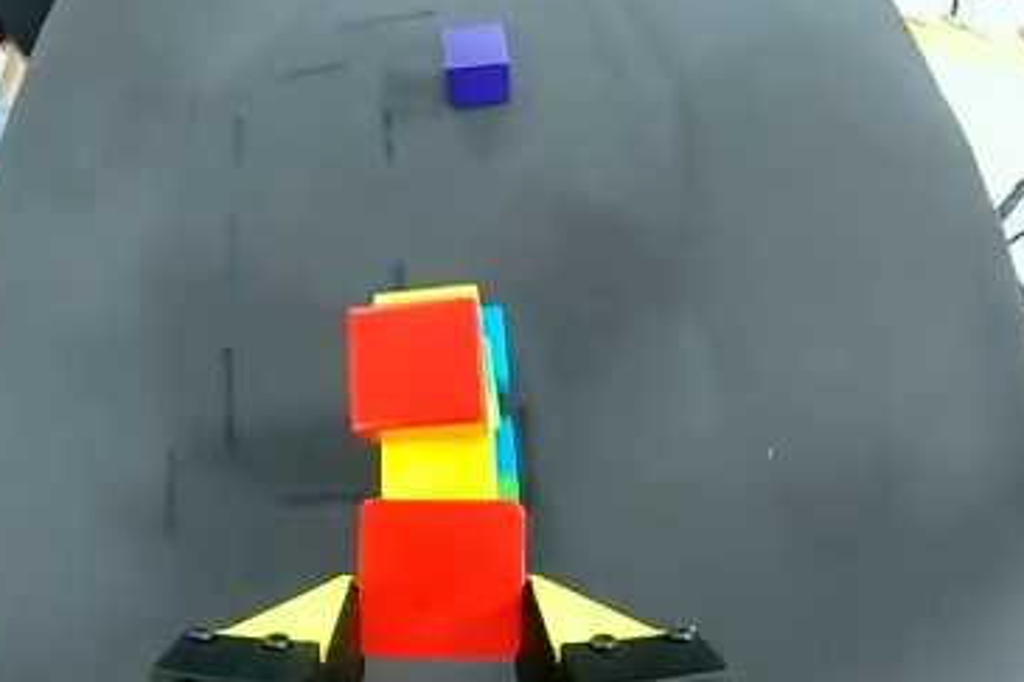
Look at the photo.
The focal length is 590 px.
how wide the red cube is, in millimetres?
31 millimeters.

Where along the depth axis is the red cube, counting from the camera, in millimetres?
105 millimeters.

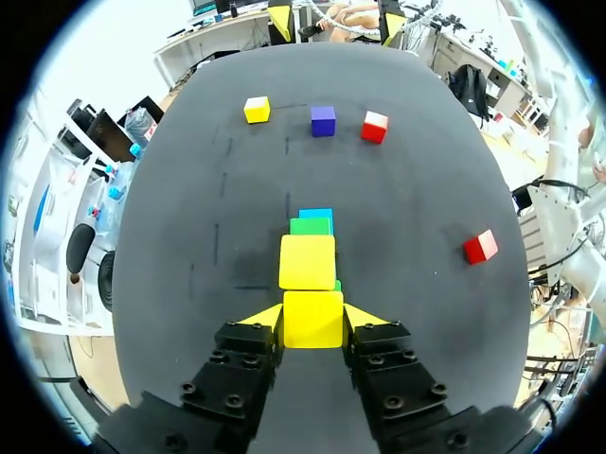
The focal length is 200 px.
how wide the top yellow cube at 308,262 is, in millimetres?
30 millimeters.

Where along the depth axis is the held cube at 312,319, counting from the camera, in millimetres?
98 millimeters.

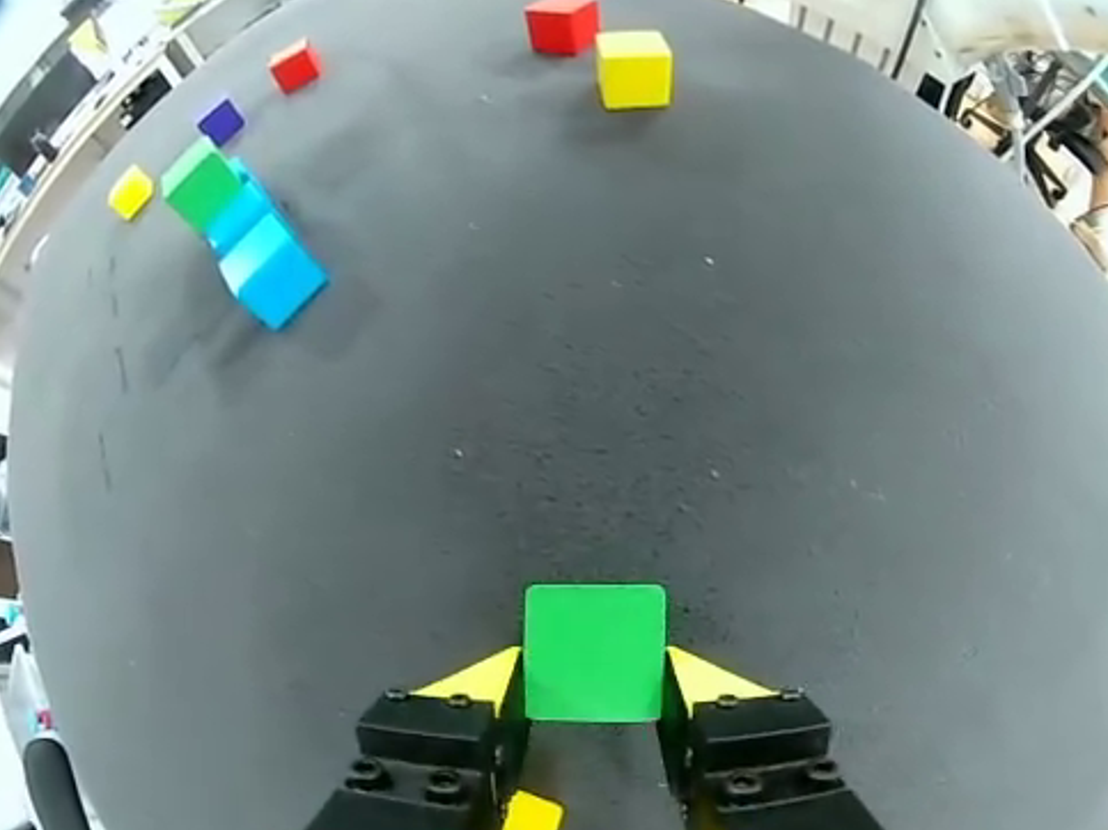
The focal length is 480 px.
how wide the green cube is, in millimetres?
29 millimeters.

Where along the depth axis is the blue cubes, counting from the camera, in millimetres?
134 millimeters.

